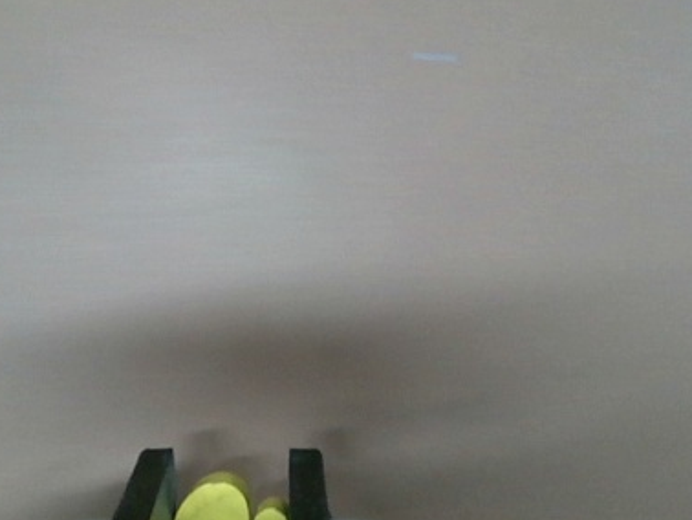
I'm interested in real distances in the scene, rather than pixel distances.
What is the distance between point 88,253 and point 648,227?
0.15 metres

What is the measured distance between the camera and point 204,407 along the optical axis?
185mm

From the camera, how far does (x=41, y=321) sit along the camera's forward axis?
0.589 ft

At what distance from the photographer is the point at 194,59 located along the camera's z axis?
18.6cm

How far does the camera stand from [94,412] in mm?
181

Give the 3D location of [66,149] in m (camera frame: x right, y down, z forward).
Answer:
(-0.074, -0.029, 0.181)

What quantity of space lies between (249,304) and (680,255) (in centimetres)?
11.9

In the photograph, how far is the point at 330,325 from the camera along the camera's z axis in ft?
0.62

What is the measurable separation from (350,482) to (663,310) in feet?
0.32

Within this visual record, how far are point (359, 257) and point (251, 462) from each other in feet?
0.20

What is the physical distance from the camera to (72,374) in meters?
0.18

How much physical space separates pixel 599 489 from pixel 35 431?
0.493 feet

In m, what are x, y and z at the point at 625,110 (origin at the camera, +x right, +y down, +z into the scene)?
(0.077, -0.042, 0.202)

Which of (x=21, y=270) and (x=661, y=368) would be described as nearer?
(x=21, y=270)

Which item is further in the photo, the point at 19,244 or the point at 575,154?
the point at 575,154

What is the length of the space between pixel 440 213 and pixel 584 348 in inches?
2.11

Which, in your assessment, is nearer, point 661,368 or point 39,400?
point 39,400

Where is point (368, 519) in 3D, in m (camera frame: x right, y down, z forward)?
(0.006, 0.068, 0.191)

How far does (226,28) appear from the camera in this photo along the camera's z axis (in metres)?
0.19

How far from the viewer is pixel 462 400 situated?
0.640 feet

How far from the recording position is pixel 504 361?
197mm
